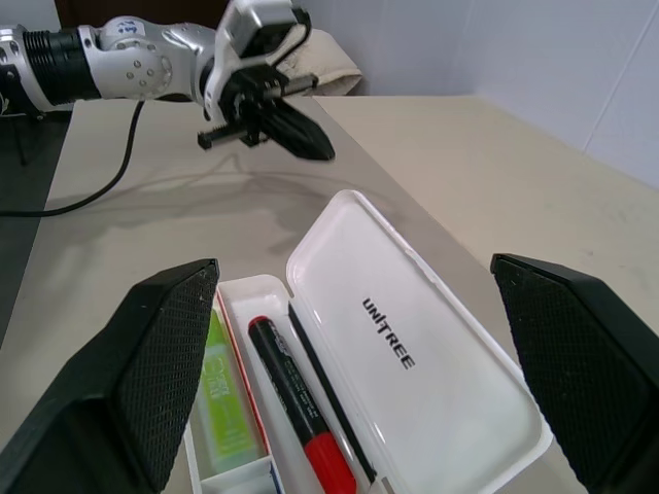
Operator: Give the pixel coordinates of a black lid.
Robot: Not found.
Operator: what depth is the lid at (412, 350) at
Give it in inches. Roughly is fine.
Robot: 8 inches.
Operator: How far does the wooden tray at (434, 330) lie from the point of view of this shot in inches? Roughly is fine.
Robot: Not found.
